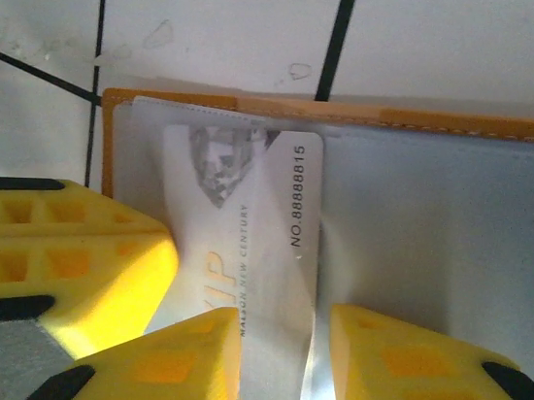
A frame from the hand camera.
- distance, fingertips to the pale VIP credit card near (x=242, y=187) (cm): 3.7
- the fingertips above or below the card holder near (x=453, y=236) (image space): below
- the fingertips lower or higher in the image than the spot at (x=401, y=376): higher
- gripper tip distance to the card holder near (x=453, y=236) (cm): 4.4
